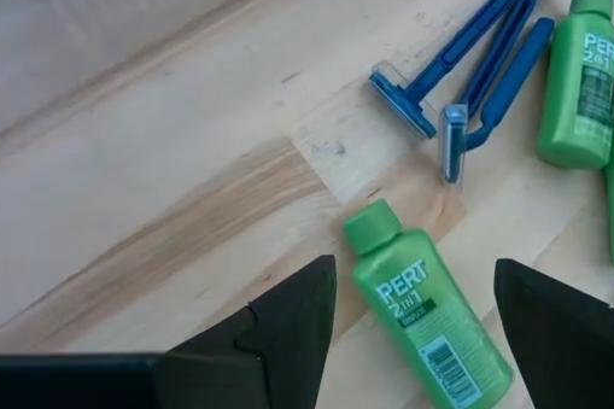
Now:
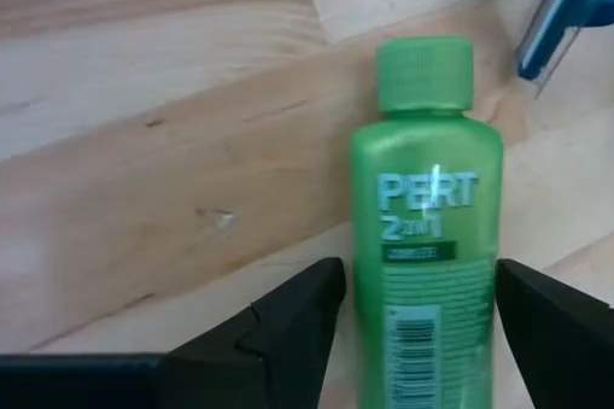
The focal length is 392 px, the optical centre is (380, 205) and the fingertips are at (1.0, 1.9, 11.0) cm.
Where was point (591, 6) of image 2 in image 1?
[465, 142]
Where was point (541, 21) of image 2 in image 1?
[443, 150]
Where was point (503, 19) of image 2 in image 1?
[428, 155]
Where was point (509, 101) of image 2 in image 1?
[449, 196]
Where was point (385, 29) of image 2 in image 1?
[368, 186]
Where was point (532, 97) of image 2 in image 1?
[459, 190]
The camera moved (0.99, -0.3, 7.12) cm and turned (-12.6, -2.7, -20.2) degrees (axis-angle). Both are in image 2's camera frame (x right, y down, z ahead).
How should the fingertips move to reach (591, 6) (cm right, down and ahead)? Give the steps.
Same point in image 1: (465, 142)
Lens distortion: small
Corrected for the turn = (465, 142) rotated by (12.6, 2.7, 20.2) degrees = (523, 89)
Parallax in y = 89 - 6 = 83 px
Pixels from centre = 89 - 205 = -116 px
Depth = (focal length * move down - pixels from centre * move ahead) / parallax = (392 * (-0.3) - (-116) * 7.12) / 83 = (-117.6 - (-825.92)) / 83 = 708.32 / 83 = 8.5 cm
Right of the camera = (x - centre x) * depth / focal length = (591 - 380) * 8.5 / 392 = 4.6 cm
Down from the camera = (y - centre y) * depth / focal length = (6 - 205) * 8.5 / 392 = -4.3 cm
From the fingertips = (right, down, depth) - fingertips = (4.6, -4.3, 8.5) - (1.0, 1.9, 11.0) = (3.6, -6.2, -2.5) cm
If I closed now, would that point be between the fingertips? no
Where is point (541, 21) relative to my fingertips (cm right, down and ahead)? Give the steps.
Same point in image 1: (443, 150)
Lens distortion: small
Corrected for the turn = (443, 150) rotated by (12.6, 2.7, 20.2) degrees = (497, 89)
Parallax in y = 89 - 21 = 68 px
Pixels from centre = 89 - 205 = -116 px
Depth = (focal length * move down - pixels from centre * move ahead) / parallax = (392 * (-0.3) - (-116) * 7.12) / 68 = (-117.6 - (-825.92)) / 68 = 708.32 / 68 = 10.4 cm
Right of the camera = (x - centre x) * depth / focal length = (541 - 380) * 10.4 / 392 = 4.3 cm
Down from the camera = (y - centre y) * depth / focal length = (21 - 205) * 10.4 / 392 = -4.9 cm
From the fingertips = (right, down, depth) - fingertips = (4.3, -4.9, 10.4) - (1.0, 1.9, 11.0) = (3.3, -6.8, -0.6) cm
If I closed now, would that point be between the fingertips? no
